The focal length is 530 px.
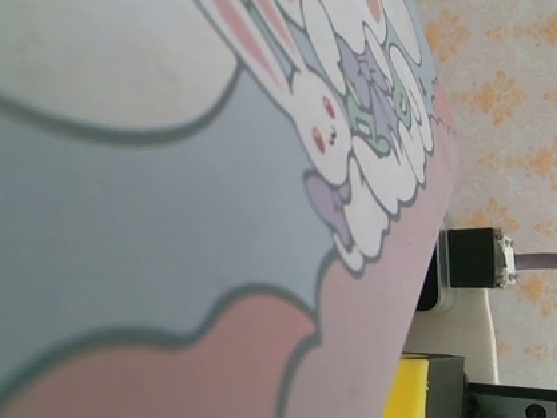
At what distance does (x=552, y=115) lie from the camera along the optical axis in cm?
58.7

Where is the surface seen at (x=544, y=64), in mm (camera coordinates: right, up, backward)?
(288, 156, -588)

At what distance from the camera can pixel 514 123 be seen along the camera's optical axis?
59.9cm

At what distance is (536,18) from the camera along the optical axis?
58.9cm

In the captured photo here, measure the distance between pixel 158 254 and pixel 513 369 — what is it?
2.108 ft

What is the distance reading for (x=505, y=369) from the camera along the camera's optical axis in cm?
60.4

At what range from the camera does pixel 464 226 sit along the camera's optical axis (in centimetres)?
62.1

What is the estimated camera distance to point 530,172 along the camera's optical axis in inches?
23.43

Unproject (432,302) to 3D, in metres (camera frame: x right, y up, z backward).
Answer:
(0.056, -0.034, -0.195)

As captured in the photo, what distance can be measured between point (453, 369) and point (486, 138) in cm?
50.7

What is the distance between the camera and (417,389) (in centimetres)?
12.8

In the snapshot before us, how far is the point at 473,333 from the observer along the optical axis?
200 millimetres

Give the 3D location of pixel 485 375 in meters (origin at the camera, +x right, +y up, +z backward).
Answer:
(0.077, -0.062, -0.198)

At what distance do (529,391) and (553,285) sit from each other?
463 millimetres

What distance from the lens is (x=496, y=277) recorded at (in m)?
0.197
